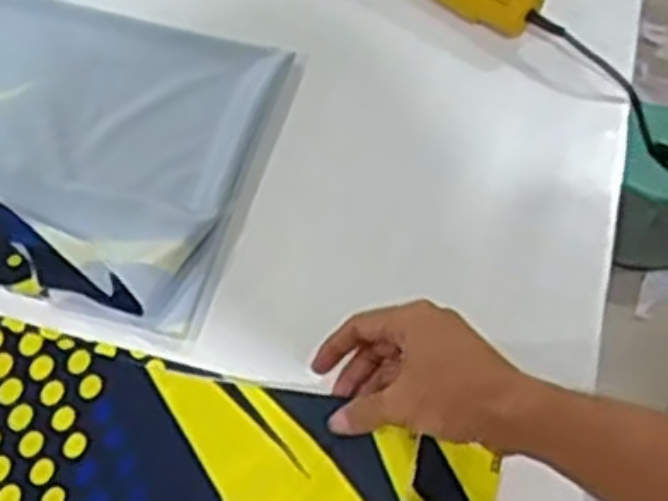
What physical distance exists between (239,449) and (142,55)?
1.271 ft

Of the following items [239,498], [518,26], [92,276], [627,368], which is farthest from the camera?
[627,368]

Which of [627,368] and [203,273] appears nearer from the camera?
[203,273]

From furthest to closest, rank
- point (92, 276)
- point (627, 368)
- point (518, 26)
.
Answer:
point (627, 368)
point (518, 26)
point (92, 276)

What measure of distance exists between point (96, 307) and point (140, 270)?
0.134 feet

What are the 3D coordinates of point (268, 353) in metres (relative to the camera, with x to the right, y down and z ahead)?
(-0.045, 0.070, 0.717)

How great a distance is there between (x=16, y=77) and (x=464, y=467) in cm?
48.5

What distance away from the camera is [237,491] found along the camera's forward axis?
2.147 feet

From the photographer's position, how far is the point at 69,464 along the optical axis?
0.663 metres

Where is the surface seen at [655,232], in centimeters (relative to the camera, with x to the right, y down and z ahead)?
(50.8, -2.8, 173.9)

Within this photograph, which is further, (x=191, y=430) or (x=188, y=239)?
(x=188, y=239)

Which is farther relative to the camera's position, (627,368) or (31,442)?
(627,368)

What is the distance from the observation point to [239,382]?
27.76 inches

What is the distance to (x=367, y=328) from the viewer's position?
2.167ft

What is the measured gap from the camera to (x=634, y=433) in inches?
20.87

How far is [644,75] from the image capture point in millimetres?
2093

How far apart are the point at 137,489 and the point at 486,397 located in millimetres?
226

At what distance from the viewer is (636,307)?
1797 millimetres

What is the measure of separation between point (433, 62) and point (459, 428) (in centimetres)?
46.7

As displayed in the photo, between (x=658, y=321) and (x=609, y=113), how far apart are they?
93.6cm

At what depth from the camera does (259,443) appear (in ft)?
2.194

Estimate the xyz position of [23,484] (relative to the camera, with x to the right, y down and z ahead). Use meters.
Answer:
(-0.196, 0.148, 0.651)

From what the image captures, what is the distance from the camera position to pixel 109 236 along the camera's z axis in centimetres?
75.9
